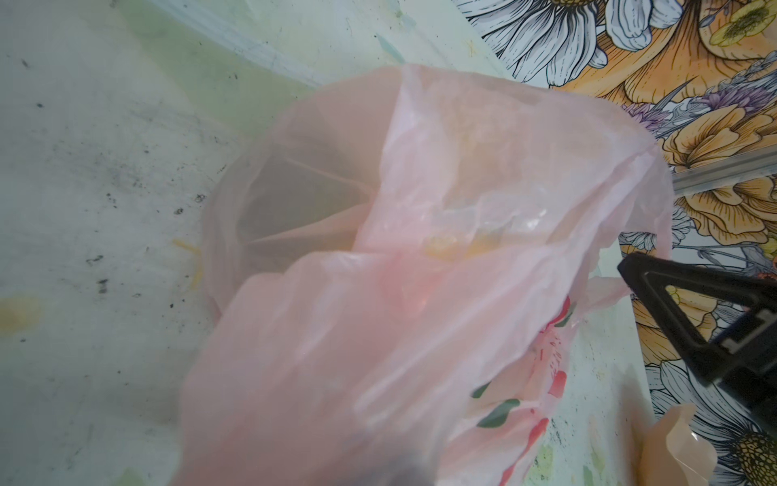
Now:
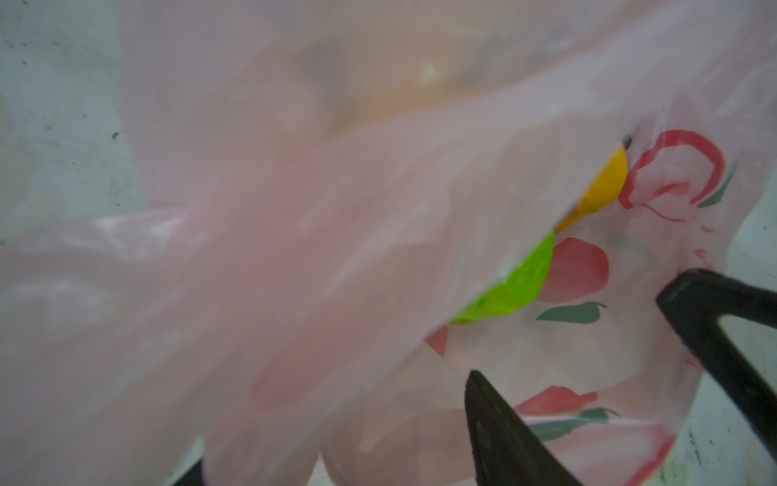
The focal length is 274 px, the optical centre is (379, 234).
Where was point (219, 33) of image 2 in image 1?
[106, 82]
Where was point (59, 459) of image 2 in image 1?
out of view
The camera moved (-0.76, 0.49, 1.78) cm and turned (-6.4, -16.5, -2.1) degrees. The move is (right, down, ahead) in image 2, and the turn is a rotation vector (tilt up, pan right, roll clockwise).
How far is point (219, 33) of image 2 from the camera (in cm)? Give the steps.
In image 1: (106, 82)
Lens distortion: small, but non-square pixels can throw off triangulation
Estimated depth ≈ 13.6 cm
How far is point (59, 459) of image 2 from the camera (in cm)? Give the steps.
In image 1: out of view, so can't triangulate
Estimated depth ≈ 11.1 cm
